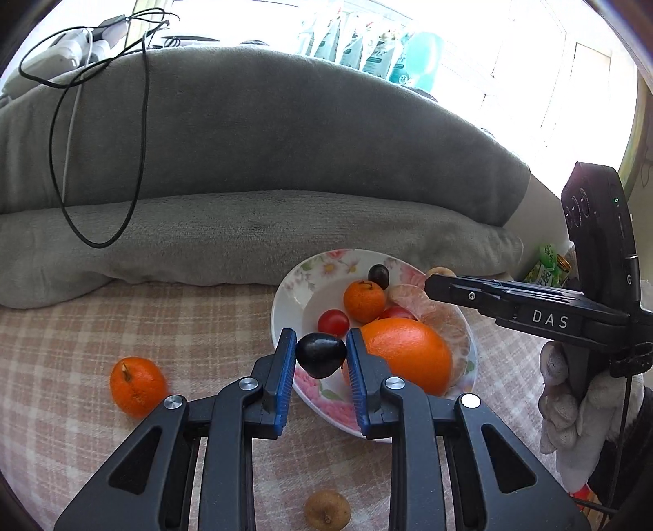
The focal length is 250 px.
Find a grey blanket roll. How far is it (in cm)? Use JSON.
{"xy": [248, 237], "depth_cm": 19.0}
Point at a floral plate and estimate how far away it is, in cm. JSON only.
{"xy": [314, 288], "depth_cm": 21.3}
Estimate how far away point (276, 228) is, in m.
0.200
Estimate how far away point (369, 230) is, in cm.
24.5
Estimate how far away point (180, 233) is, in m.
0.167
